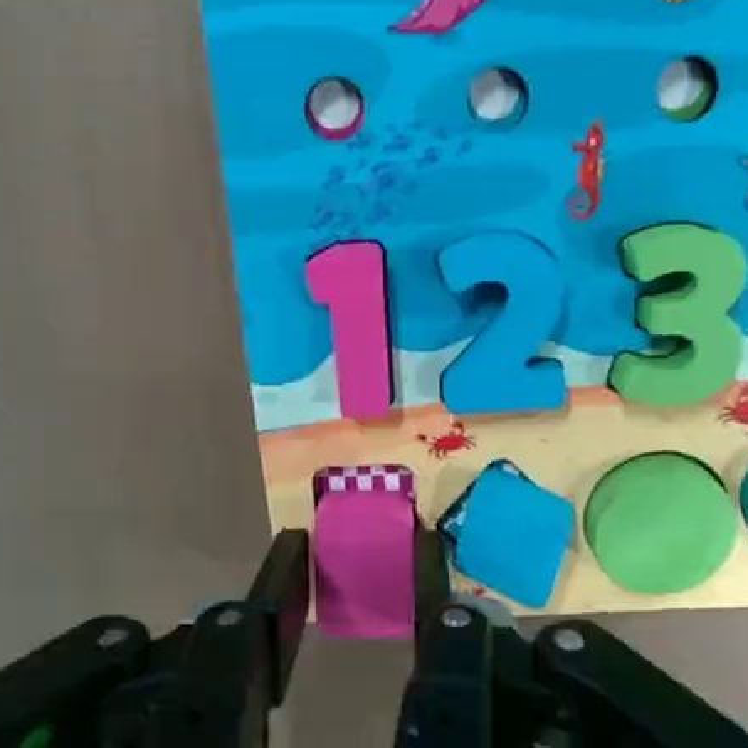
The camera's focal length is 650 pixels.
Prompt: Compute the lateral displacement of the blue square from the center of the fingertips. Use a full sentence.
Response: To line the gripper up with the blue square, it needs to move 36 mm to the right.

